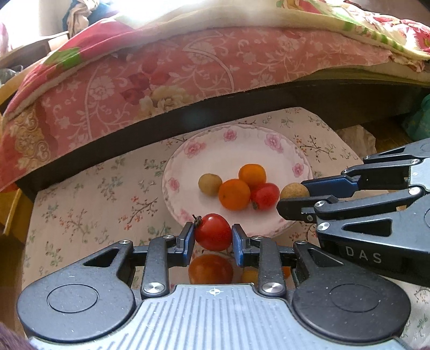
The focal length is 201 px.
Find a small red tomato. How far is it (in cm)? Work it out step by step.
Pixel: (213, 231)
Endpoints: (213, 213), (213, 251)
Apparent size = 251 - 213 = 38 px
Actual size ≈ 2.9 cm
Distance = focal length × actual size / apparent size = 201 × 2.9 / 38 = 15.3 cm
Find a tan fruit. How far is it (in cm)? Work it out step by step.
Pixel: (210, 184)
Endpoints: (205, 194), (213, 173)
Apparent size = √((213 - 205)² + (194 - 173)²) = 22 px
Actual size ≈ 2.7 cm
Distance = focal length × actual size / apparent size = 201 × 2.7 / 22 = 24.7 cm
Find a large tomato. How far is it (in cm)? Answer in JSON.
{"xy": [211, 269], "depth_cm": 16.8}
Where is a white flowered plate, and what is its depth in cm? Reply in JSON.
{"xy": [271, 142], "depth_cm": 27.9}
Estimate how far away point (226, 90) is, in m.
0.310
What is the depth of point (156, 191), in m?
0.272
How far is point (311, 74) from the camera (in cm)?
33.3
